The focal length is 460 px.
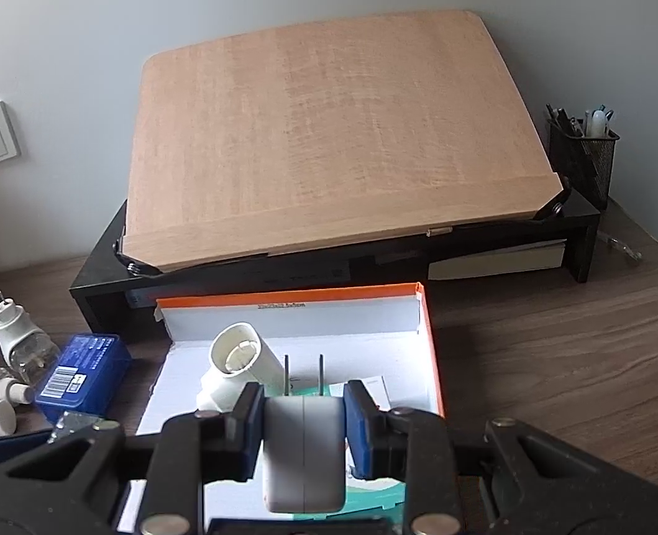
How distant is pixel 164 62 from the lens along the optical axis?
469 mm

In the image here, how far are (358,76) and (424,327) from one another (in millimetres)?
260

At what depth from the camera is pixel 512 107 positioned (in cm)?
41.5

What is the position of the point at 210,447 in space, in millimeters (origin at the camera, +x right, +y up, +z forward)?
(-25, -38, 91)

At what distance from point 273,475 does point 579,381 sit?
290mm

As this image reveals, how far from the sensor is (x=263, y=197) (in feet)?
1.29

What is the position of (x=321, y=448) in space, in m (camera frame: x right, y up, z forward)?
(-0.002, -0.052, 0.126)

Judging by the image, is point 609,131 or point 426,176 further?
point 609,131

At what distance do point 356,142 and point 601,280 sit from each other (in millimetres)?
280

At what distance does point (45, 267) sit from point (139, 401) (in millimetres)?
365

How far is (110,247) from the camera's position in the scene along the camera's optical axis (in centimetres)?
43.5

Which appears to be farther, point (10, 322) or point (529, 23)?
point (529, 23)

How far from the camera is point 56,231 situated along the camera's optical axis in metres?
0.59

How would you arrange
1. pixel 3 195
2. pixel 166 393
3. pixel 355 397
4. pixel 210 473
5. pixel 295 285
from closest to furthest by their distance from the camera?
pixel 210 473, pixel 355 397, pixel 166 393, pixel 295 285, pixel 3 195

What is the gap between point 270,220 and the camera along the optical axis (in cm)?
37.1

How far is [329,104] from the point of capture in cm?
42.6

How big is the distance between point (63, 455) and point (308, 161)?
35.7 cm

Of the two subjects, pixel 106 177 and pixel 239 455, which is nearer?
pixel 239 455

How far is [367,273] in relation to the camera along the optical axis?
0.47 meters

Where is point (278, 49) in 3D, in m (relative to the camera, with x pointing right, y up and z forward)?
(-0.051, 0.235, 0.458)

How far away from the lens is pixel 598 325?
36.4 centimetres

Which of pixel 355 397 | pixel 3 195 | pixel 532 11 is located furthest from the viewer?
pixel 3 195

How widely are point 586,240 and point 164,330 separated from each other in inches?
16.51
